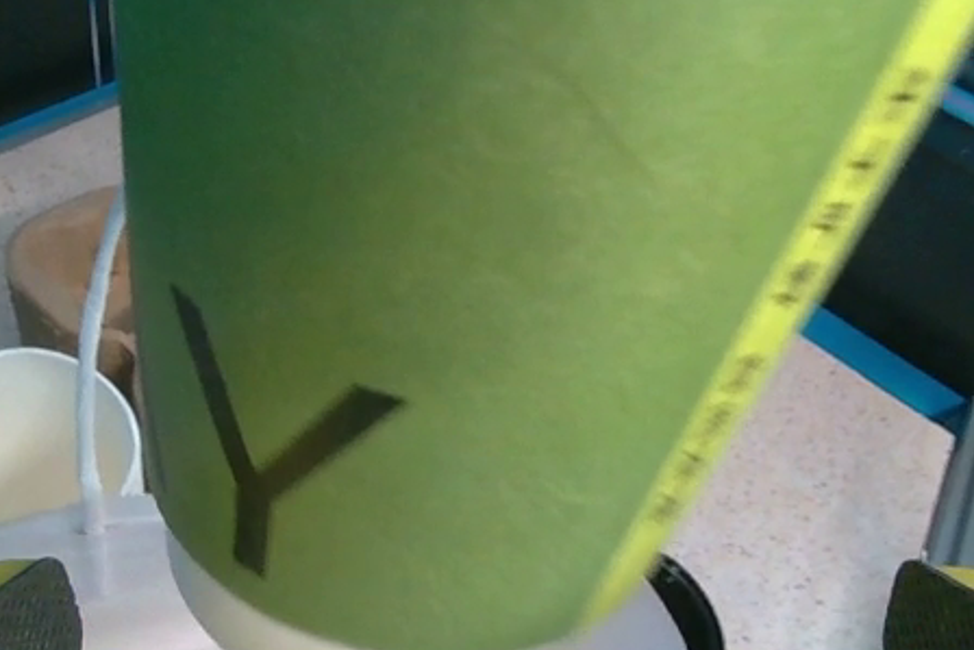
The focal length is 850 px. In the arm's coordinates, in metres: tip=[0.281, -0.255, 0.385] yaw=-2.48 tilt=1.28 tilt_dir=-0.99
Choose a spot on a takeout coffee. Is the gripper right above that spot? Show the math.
Takeout coffee: pixel (492, 214)
Spot straight below the gripper: (481, 609)
Gap right in the image ~ -0.014 m
Gap up in the image ~ 0.002 m
Image right, in the arm's axes = (cos(yaw), sin(yaw)) = (cos(-2.48), sin(-2.48)) = (-0.789, -0.614)
Image up, in the arm's axes = (-sin(yaw), cos(yaw)) = (0.614, -0.789)
Move = gap right * image right + gap up * image up = -0.014 * (-0.789, -0.614) + 0.002 * (0.614, -0.789) = (0.012, 0.007) m
Target = tip + move = (0.281, -0.255) + (0.012, 0.007) = (0.293, -0.248) m
Distance to move = sqrt(0.012**2 + 0.007**2) = 0.014 m
Lined up (within 0.02 m)? 0.014 < 0.02, so yes
